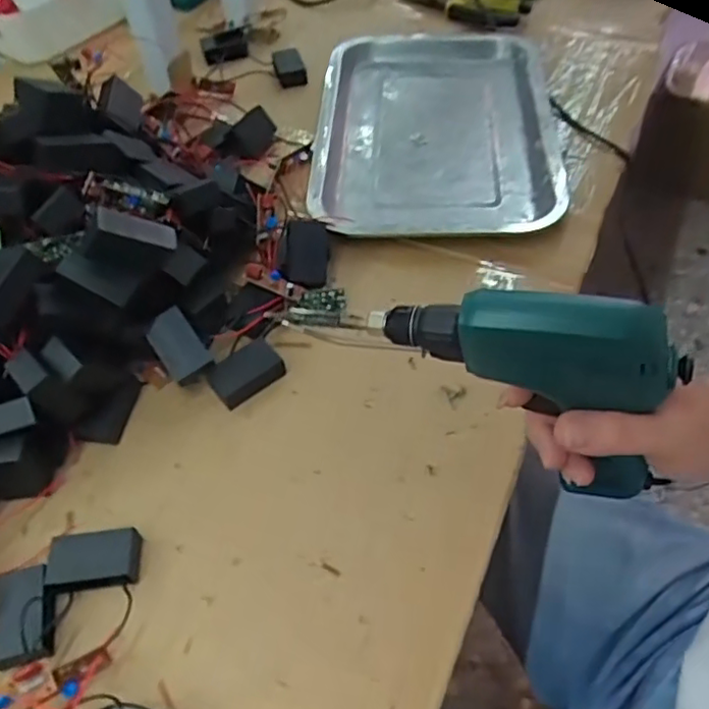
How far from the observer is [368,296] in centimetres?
52.4

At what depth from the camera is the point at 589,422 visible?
293 mm

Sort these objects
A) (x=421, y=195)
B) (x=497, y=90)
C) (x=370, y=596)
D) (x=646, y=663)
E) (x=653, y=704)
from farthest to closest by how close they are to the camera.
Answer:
(x=497, y=90) → (x=421, y=195) → (x=646, y=663) → (x=653, y=704) → (x=370, y=596)

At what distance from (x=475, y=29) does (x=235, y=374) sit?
1.656 feet

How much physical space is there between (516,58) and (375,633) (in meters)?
0.61

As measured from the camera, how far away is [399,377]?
1.434 feet

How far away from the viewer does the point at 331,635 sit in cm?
34.8

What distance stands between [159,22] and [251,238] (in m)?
0.24

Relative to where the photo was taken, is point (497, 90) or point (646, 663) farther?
point (497, 90)

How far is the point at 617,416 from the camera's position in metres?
0.29

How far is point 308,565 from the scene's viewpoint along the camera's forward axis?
1.210 feet

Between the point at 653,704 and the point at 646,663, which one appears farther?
the point at 646,663

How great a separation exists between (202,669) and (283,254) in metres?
0.29

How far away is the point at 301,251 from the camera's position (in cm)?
50.2

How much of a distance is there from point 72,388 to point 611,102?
1.828 feet

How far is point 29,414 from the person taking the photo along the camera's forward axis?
370mm

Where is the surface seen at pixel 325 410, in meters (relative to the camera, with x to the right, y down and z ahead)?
(-0.020, 0.037, 0.432)

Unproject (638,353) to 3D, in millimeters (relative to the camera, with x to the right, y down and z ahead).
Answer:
(115, 0, 260)

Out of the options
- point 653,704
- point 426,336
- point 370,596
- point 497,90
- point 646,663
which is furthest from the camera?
point 497,90

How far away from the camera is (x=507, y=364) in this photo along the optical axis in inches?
11.33

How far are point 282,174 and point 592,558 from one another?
42.1 cm

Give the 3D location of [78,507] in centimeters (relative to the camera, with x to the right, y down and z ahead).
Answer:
(-17.1, 9.5, 39.8)

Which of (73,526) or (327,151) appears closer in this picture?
(73,526)
